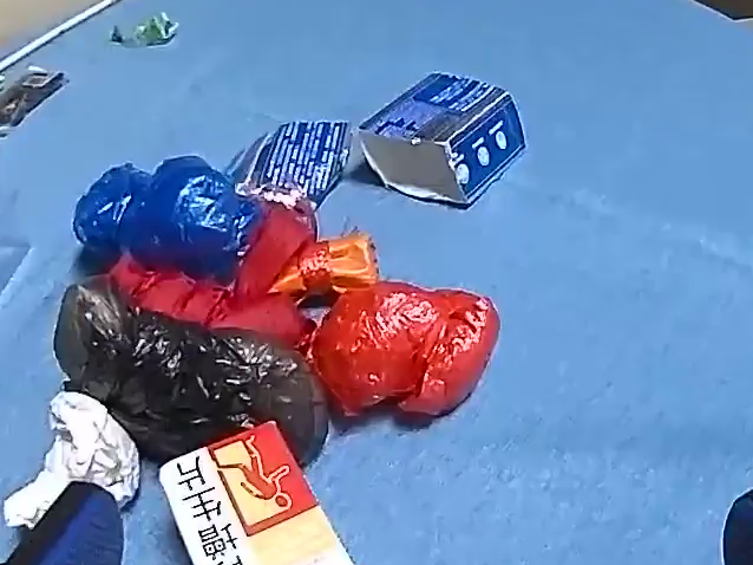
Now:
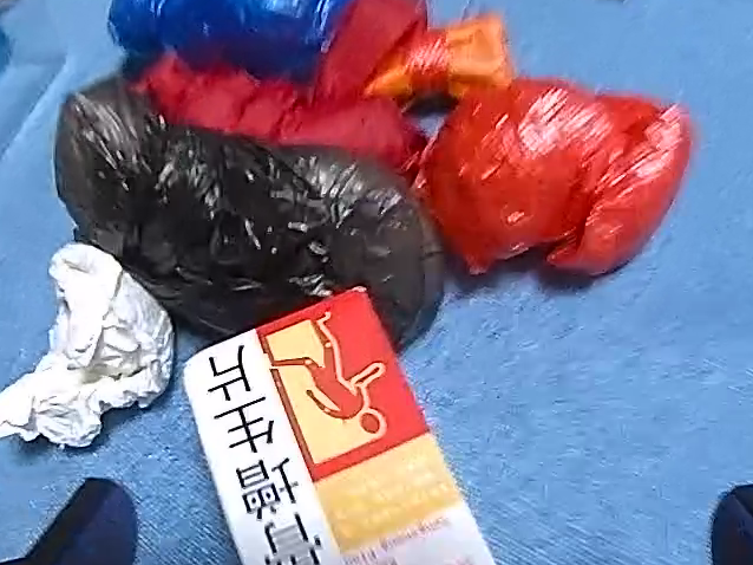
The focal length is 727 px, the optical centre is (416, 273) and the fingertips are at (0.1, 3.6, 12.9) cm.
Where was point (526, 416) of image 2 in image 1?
[386, 511]
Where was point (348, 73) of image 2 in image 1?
[259, 276]
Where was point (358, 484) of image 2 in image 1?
[276, 537]
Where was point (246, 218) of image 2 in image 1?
[198, 375]
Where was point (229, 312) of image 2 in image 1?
[183, 439]
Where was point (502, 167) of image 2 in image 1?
[364, 344]
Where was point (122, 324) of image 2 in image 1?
[108, 448]
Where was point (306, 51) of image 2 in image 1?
[228, 258]
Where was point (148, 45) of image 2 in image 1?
[108, 246]
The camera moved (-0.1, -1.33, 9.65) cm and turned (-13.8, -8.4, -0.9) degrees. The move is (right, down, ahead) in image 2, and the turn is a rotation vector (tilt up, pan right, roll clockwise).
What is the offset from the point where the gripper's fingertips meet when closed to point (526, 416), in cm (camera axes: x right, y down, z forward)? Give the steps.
In image 1: (386, 511)
Lens distortion: too large to triangulate
Estimated depth: about 19.2 cm
Right of the camera: about 3.0 cm
Down from the camera: about 3.9 cm
Offset = (right, down, depth) - fingertips = (3.0, 3.9, 19.2) - (0.1, 3.6, 12.9) = (2.9, 0.3, 6.3) cm
Would closing now pinch that exact spot? no
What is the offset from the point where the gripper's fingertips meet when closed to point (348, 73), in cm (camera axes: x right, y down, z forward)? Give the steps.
In image 1: (259, 276)
Lens distortion: too large to triangulate
Estimated depth: about 23.6 cm
Right of the camera: about -2.3 cm
Down from the camera: about -6.7 cm
Offset = (right, down, depth) - fingertips = (-2.3, -6.7, 23.6) - (0.1, 3.6, 12.9) = (-2.4, -10.3, 10.7) cm
Would closing now pinch that exact spot? no
